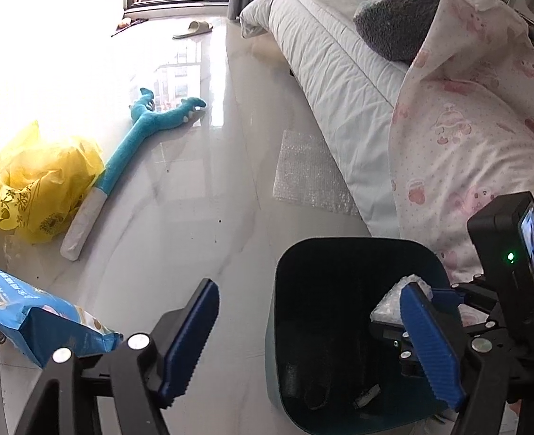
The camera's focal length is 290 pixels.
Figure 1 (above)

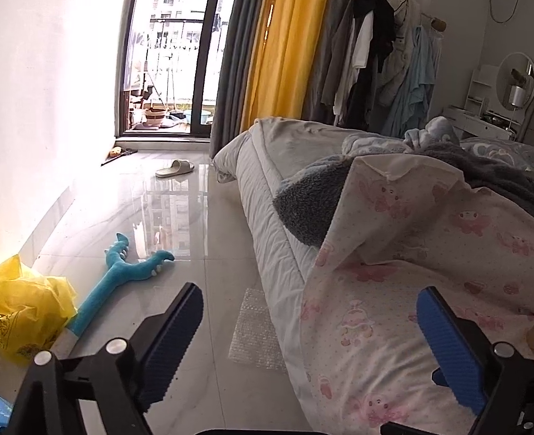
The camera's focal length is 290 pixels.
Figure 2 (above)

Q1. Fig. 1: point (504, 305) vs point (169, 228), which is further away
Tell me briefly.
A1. Probably point (169, 228).

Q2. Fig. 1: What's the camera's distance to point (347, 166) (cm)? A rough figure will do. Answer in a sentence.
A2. Its depth is about 52 cm.

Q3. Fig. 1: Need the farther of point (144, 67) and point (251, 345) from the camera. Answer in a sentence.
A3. Point (144, 67) sits farther back.

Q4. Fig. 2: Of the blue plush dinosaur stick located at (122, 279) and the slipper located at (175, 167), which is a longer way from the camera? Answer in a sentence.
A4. The slipper is further.

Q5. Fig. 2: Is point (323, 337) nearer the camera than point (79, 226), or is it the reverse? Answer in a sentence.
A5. Point (323, 337) is closest.

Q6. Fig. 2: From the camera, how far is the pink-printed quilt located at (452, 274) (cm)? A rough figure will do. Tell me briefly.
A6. About 35 cm.

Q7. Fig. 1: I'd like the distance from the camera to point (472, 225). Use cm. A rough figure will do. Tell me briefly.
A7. Maybe 12 cm.

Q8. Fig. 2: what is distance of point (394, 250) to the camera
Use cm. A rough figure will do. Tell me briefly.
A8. Somewhere near 37 cm.

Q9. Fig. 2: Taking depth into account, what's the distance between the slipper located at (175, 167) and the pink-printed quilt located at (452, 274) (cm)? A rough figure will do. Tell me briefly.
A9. Straight line: 160 cm.

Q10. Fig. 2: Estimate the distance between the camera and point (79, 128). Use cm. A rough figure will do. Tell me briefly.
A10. Approximately 125 cm.

